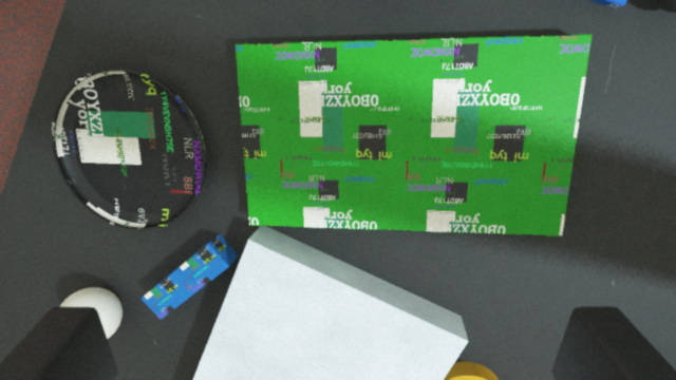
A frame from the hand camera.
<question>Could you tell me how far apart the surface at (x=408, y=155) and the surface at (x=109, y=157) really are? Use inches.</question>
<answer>11.0 inches</answer>
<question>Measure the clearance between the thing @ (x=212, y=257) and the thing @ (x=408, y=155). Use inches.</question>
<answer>1.7 inches</answer>
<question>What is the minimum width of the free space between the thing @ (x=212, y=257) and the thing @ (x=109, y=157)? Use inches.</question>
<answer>1.4 inches</answer>
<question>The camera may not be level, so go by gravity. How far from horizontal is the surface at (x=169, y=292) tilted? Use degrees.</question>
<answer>0 deg</answer>
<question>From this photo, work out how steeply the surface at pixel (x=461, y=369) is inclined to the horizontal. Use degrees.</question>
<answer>90 deg</answer>
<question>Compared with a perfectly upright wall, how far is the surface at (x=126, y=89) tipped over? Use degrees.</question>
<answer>89 deg</answer>
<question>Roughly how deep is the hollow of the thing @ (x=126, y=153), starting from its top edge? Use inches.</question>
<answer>0.4 inches</answer>
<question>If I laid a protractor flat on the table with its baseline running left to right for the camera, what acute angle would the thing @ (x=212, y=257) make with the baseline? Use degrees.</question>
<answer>40 deg</answer>
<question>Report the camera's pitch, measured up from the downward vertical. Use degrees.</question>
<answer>17 deg</answer>
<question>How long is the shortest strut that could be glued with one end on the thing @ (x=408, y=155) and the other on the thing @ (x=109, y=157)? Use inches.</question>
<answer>1.6 inches</answer>
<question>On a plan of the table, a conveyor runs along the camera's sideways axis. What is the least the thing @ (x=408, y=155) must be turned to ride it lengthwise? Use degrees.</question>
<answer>1 deg</answer>
